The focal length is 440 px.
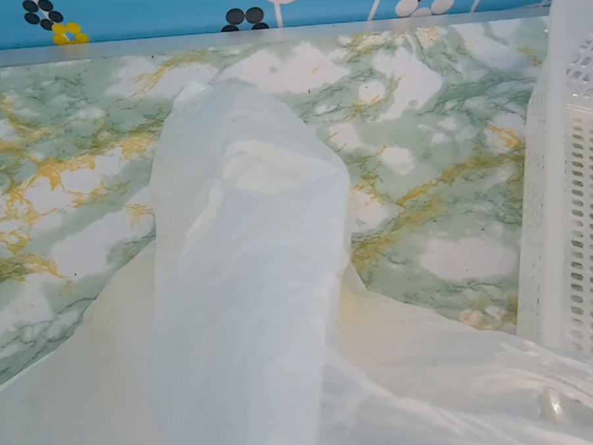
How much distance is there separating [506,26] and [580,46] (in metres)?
0.102

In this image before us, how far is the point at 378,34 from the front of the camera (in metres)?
0.486

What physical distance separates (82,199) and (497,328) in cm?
38.0

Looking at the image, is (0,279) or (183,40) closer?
(0,279)

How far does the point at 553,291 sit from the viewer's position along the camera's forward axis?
0.294 meters

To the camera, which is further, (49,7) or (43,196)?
(49,7)

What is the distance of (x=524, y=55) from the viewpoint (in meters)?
0.491

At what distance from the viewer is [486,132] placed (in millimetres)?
455

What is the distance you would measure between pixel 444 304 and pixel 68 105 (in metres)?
0.395

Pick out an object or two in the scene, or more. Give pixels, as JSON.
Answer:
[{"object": "plastic bag", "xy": [245, 340]}]

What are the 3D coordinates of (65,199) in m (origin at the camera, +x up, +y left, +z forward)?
(0.020, 0.214, 0.390)

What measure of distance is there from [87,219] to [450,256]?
0.327m

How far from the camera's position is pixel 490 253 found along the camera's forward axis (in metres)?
0.412

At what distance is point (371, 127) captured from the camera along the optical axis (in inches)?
17.56

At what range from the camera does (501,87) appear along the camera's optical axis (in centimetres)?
47.5

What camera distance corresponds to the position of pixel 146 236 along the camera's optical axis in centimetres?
38.7

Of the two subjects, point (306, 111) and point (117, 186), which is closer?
point (117, 186)

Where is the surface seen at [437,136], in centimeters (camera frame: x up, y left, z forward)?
(7.7, -13.5, 44.9)
